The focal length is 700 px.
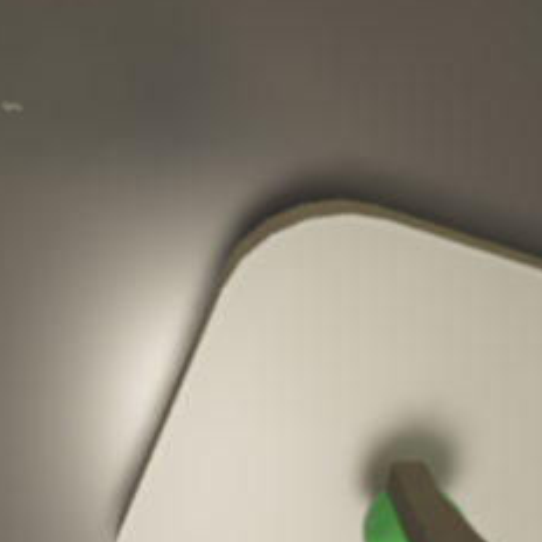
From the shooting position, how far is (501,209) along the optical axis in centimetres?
24.8

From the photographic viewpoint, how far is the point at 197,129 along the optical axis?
0.727 ft

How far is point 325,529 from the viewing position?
11.91 inches

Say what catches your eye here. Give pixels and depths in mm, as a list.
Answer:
- tray [428,381]: 274 mm

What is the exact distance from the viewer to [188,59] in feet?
0.694
